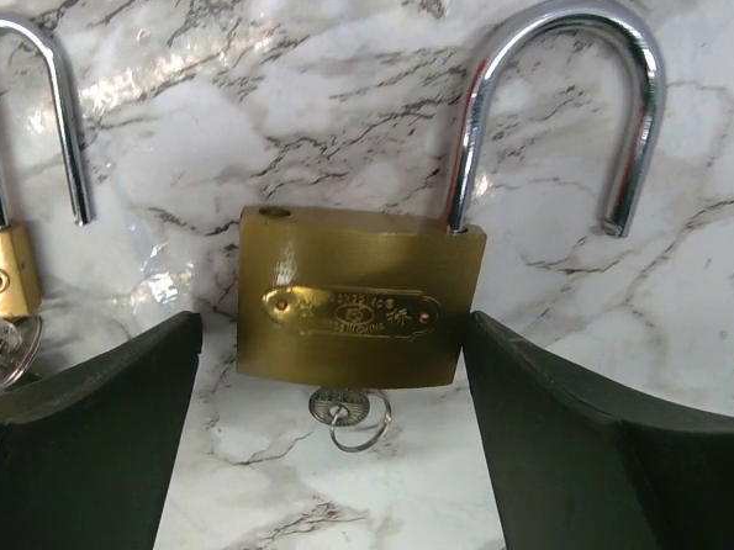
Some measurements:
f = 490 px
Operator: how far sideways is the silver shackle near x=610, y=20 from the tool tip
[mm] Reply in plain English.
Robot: That's 72 millimeters to the right.
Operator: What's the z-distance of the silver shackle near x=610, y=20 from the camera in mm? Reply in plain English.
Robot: The depth is 120 millimeters.
